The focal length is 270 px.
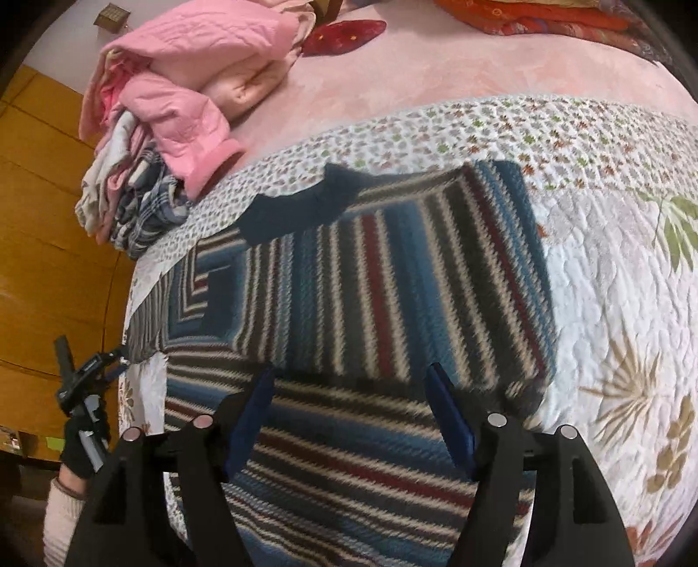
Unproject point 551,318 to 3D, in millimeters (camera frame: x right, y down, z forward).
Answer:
(138, 14, 144)

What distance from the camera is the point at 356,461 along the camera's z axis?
200 millimetres

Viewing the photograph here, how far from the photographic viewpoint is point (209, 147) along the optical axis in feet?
1.373

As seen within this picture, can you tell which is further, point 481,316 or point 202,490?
point 481,316

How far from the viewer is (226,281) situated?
1.117 ft

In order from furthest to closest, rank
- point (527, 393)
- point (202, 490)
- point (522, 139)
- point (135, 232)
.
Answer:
point (135, 232)
point (522, 139)
point (527, 393)
point (202, 490)

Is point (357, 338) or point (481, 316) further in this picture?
point (357, 338)

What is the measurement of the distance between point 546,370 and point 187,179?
61.3cm

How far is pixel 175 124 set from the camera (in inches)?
15.06

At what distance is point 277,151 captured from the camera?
392 mm

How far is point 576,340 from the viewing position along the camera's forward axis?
14.9cm

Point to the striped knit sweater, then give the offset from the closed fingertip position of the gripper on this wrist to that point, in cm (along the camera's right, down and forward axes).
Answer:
[393,279], offset (3.5, -5.1, 9.0)

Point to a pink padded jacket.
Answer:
[187, 87]

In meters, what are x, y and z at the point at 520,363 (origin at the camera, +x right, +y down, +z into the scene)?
(0.111, 0.043, 0.145)

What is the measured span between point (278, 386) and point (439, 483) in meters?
0.176

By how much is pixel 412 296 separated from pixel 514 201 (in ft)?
0.366

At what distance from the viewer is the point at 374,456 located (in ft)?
0.640

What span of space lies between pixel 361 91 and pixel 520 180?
1.070 ft

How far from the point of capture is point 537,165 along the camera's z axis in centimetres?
19.0
